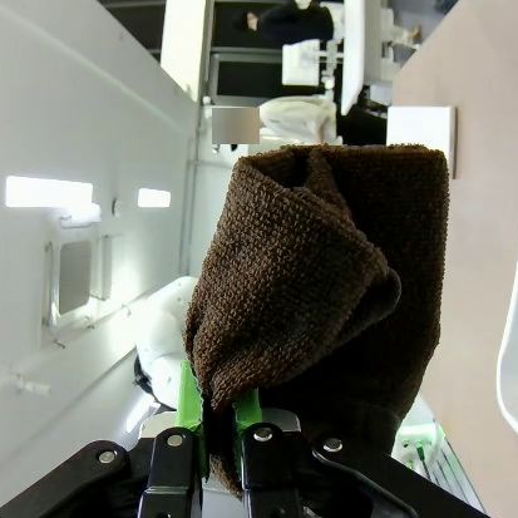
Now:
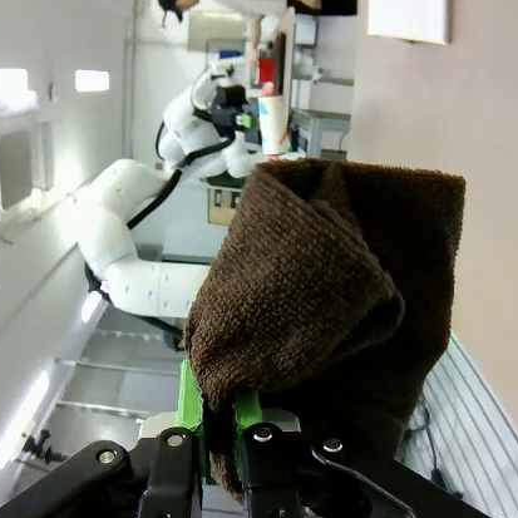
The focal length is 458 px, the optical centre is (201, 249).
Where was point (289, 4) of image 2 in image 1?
[337, 133]
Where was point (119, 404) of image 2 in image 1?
hidden
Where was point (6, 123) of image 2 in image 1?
[69, 232]
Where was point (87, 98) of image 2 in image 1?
[148, 214]
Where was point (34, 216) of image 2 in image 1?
[88, 324]
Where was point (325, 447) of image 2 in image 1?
on the gripper
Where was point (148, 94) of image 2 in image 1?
[207, 215]
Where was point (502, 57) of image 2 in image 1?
[488, 189]
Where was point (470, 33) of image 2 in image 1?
[467, 167]
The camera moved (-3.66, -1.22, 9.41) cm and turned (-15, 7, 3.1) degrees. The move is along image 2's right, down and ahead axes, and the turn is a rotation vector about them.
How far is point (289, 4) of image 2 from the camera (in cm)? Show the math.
In image 1: (337, 133)
Lens distortion: too large to triangulate
Estimated depth ≈ 200.5 cm
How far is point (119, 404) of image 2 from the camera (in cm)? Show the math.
In image 1: hidden, so can't triangulate
Estimated depth ≈ 390.2 cm
